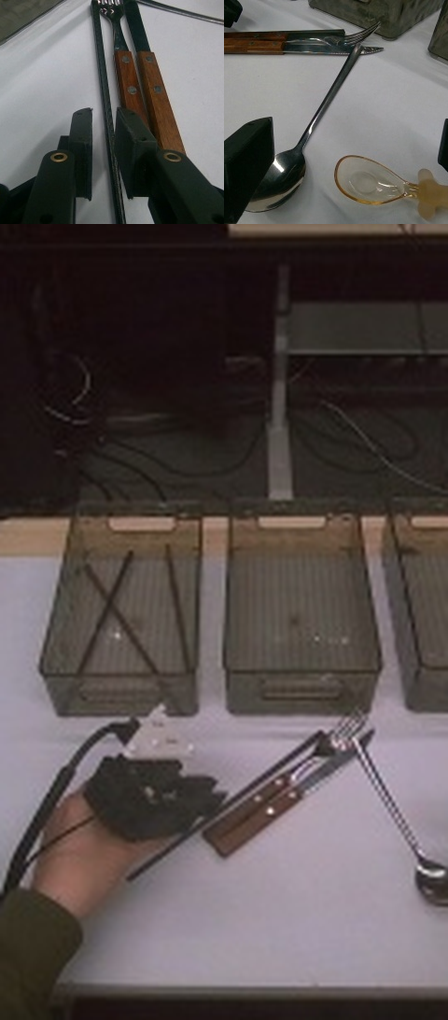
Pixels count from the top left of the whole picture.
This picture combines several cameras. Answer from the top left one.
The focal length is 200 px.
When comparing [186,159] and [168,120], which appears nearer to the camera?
[186,159]

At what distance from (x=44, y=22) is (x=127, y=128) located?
13.1 centimetres

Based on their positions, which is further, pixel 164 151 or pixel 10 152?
pixel 10 152

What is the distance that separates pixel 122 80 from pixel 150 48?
56 mm

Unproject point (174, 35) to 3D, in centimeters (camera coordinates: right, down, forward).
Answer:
(5.5, -6.8, 18.9)

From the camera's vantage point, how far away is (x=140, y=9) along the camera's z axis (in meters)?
0.198

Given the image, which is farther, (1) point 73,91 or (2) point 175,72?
(2) point 175,72

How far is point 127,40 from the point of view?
0.171 metres

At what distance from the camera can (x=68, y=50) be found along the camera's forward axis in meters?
0.156

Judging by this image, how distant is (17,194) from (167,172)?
0.047 m

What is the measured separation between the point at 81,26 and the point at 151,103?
0.092m

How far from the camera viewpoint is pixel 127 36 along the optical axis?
0.173 metres

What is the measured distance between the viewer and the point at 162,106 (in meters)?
0.134

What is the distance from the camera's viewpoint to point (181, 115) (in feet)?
0.489

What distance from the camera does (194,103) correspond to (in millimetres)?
157

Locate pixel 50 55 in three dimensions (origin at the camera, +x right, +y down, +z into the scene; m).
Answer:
(-0.047, -0.043, 0.149)

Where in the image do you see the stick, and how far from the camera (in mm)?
(102, 70), 149 mm

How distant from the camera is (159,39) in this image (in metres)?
0.183
